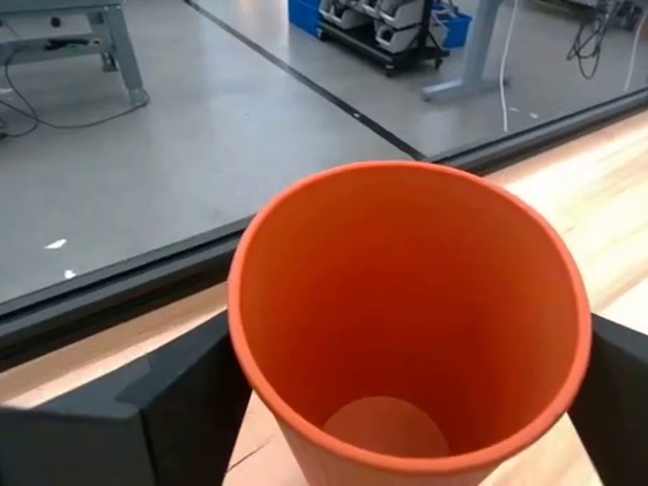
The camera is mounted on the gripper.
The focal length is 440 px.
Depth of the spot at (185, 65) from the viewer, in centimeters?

Its depth is about 275.3 centimetres.

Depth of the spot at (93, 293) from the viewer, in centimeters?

Its depth is about 21.1 centimetres.

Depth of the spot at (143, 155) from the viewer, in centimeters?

Its depth is about 193.9 centimetres.

